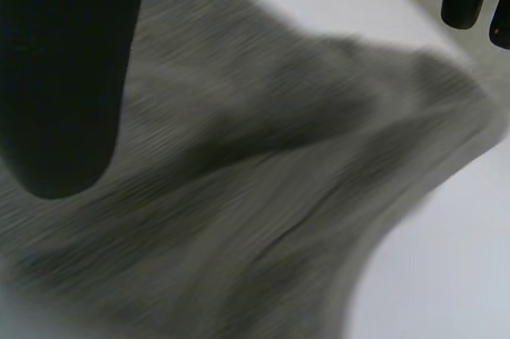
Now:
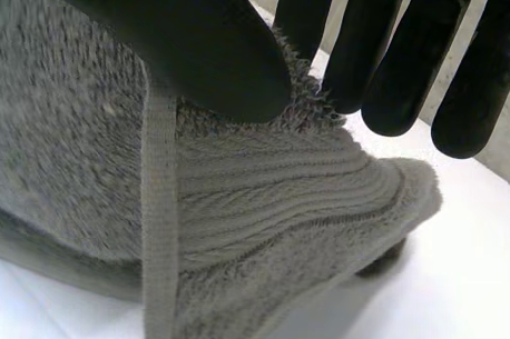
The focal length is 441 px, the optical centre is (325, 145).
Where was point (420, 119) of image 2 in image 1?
[447, 37]
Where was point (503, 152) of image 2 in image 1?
out of view
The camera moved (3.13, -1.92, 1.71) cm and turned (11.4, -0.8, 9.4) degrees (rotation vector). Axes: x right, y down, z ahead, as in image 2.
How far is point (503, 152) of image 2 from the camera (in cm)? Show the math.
Same point in image 1: out of view, so can't triangulate
Depth ~ 61.3 cm
